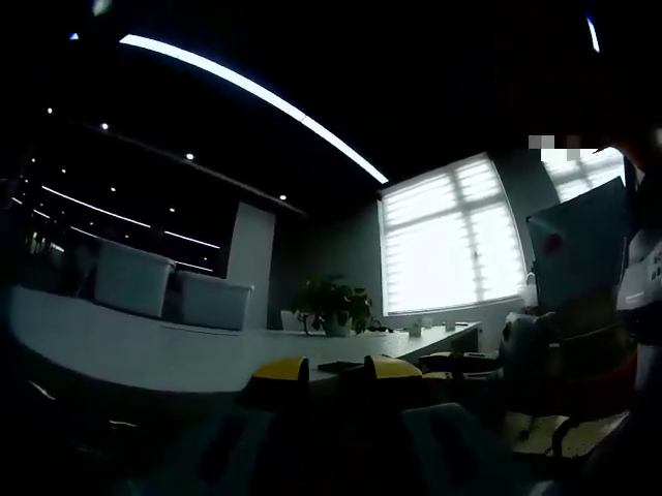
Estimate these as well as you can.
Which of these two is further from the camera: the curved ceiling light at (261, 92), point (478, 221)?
point (478, 221)
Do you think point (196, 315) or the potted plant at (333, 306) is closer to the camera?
point (196, 315)
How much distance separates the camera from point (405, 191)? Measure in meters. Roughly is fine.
2.80 m
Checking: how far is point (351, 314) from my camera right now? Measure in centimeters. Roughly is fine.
105 cm
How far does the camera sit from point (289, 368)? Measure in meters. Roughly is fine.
0.09 m
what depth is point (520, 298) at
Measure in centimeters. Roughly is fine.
150 cm
